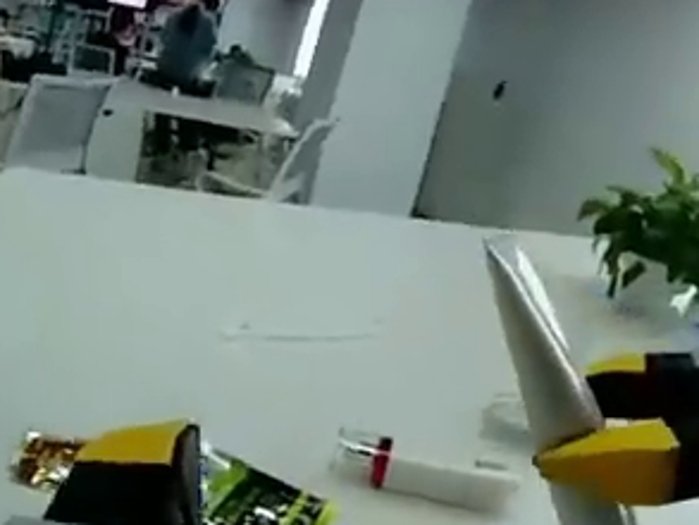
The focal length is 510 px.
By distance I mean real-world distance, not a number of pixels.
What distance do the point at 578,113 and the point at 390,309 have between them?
2.63 meters

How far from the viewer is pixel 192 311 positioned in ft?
2.11

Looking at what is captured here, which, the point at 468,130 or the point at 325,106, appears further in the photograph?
the point at 468,130

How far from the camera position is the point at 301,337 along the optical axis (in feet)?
2.14

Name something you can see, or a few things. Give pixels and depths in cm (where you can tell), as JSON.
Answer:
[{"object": "white pillar", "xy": [399, 32], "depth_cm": 287.5}, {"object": "green-and-black packet", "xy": [266, 519], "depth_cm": 36.0}, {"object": "potted green plant", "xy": [671, 237], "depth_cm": 87.9}, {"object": "big white table", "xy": [189, 318], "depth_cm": 62.6}, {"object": "small gold wrapper", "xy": [53, 459]}]

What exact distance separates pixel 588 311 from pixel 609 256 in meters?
0.14

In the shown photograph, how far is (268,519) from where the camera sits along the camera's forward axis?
1.182 ft

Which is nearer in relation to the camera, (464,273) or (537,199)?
(464,273)

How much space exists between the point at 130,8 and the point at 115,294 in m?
4.94

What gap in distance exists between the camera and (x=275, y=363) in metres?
0.58

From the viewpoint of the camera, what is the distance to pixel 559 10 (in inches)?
116.72

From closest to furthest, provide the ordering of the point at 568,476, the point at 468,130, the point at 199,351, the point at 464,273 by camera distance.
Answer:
the point at 568,476 < the point at 199,351 < the point at 464,273 < the point at 468,130

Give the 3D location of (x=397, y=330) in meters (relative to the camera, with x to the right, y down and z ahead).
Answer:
(0.066, 0.098, 0.724)

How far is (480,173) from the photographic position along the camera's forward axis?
3600 millimetres

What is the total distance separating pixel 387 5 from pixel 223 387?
2.83m

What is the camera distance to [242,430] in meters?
0.46

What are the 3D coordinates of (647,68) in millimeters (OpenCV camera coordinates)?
(1670, -1108, 2362)

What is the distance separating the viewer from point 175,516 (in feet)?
0.27
